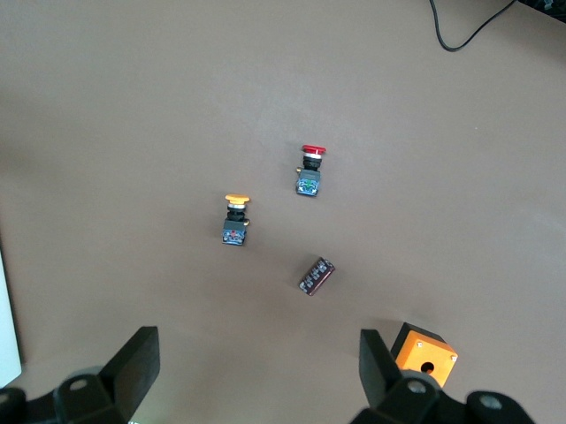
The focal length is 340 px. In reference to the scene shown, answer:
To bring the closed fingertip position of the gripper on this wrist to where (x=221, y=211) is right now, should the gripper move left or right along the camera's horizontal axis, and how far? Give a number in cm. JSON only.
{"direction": "left", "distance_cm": 9.6}

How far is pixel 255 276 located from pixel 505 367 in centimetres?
47.1

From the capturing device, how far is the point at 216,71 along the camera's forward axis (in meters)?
0.549

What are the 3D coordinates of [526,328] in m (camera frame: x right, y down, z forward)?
(0.420, 0.200, 0.590)

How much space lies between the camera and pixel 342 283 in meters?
0.588

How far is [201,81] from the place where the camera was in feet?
1.810

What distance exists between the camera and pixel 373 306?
0.591m

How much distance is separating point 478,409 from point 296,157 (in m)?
0.493

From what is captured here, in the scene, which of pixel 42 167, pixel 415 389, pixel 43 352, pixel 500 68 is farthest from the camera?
pixel 43 352

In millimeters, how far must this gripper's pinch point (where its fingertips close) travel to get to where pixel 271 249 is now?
420

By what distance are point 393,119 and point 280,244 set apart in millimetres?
275

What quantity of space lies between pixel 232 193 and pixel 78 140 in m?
0.273

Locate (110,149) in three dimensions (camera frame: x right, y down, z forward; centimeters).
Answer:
(-29.1, -10.7, 56.8)

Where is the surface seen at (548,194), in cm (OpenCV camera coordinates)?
(43.7, -3.1, 56.2)

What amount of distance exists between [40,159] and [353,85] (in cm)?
53.6

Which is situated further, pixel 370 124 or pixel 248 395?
pixel 248 395

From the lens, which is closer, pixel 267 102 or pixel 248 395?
pixel 267 102

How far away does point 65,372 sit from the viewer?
61.9 centimetres

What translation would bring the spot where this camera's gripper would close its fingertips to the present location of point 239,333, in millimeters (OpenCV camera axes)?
(-70, 153, 439)

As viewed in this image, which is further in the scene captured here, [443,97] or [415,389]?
[443,97]

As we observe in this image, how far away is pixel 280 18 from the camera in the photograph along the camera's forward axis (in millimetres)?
537

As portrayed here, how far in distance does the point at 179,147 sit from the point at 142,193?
0.332 ft

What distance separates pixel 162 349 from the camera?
24.01 inches

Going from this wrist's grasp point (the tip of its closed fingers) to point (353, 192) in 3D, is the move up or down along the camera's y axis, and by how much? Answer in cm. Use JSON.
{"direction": "up", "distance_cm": 9.5}

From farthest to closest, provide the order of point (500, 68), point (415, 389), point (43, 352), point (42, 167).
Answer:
point (43, 352) > point (42, 167) > point (500, 68) > point (415, 389)

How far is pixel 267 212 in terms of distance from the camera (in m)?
0.576

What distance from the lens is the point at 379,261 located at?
1.908 feet
